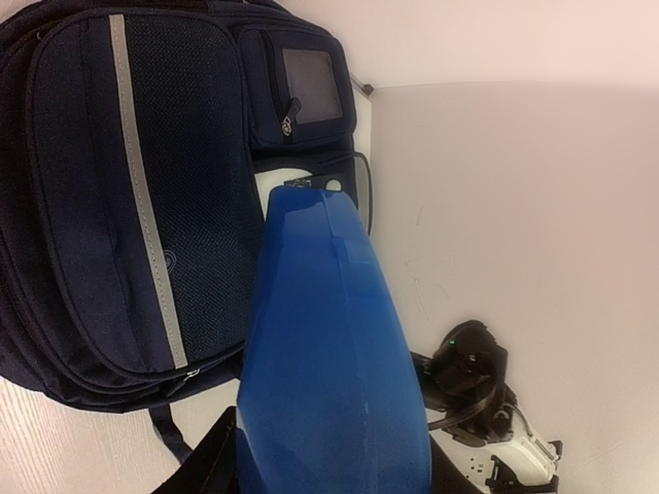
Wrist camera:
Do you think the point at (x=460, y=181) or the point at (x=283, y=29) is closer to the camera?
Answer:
The nearer one is the point at (x=283, y=29).
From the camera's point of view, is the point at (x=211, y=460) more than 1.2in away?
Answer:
yes
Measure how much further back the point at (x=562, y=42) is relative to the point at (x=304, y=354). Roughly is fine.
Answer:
Roughly 14in.
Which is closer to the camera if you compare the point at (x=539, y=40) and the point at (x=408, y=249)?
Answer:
Closer: the point at (x=539, y=40)
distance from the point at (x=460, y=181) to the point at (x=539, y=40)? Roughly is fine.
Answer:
I'd say 13in.
